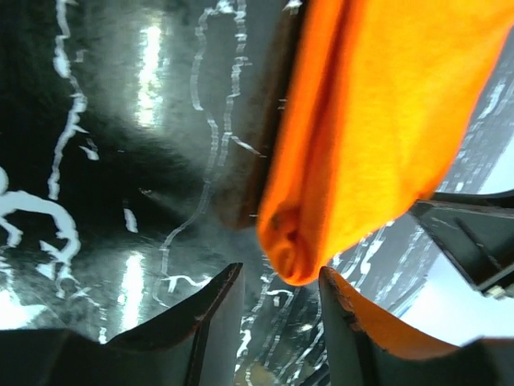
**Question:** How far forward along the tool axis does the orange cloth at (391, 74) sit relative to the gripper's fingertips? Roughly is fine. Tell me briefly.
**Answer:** 7 cm ahead.

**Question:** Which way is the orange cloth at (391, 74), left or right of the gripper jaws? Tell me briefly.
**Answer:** Right, I think.

